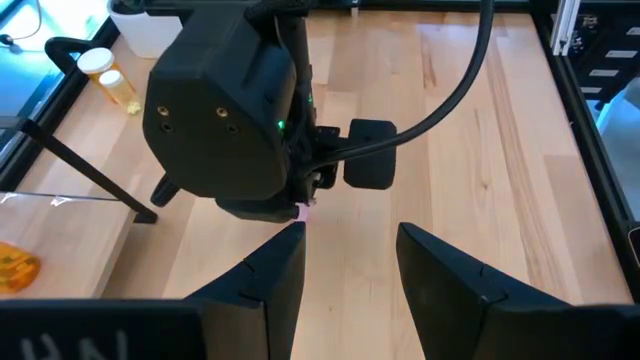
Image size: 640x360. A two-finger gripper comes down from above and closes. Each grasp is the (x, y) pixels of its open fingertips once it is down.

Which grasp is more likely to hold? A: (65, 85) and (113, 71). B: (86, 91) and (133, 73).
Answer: B

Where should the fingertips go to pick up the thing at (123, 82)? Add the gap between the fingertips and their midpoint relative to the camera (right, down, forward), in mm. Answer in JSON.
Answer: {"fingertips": [[88, 92], [133, 71]], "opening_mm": 66, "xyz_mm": [-302, -145, 459]}

